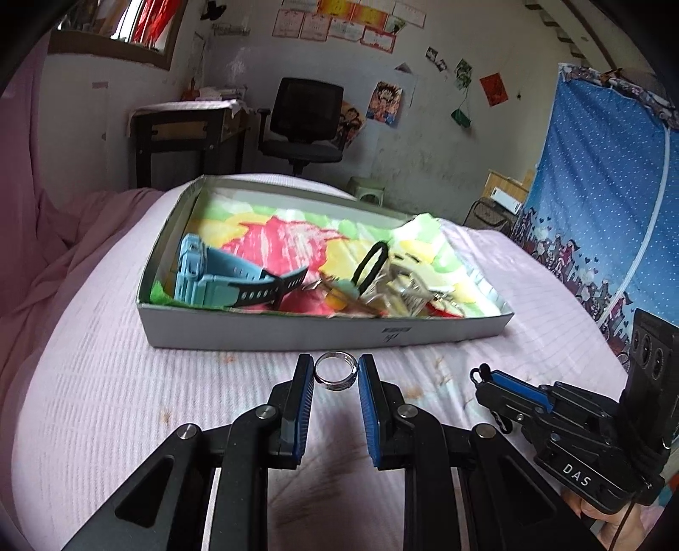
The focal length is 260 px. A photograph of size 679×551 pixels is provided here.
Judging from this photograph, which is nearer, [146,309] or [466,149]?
[146,309]

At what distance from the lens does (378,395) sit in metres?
0.091

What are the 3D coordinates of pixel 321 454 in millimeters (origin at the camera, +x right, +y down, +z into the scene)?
(-6, 75, 108)

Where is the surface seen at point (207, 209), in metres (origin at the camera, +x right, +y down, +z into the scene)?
(-0.150, -0.101, 0.269)

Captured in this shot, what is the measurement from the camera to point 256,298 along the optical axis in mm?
165

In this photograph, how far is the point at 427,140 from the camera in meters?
1.936

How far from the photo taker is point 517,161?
213.2cm

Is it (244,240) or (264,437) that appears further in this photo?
(244,240)

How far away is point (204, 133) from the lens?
2.342 ft

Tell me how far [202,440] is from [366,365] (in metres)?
0.074

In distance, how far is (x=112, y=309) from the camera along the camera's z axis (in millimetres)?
142

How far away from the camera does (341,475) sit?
100 millimetres

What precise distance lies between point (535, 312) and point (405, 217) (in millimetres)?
288

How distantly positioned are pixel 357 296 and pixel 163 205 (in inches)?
13.31

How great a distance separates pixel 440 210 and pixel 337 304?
2627mm

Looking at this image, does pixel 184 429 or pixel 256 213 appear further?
pixel 256 213

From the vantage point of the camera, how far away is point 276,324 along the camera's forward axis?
14.2cm
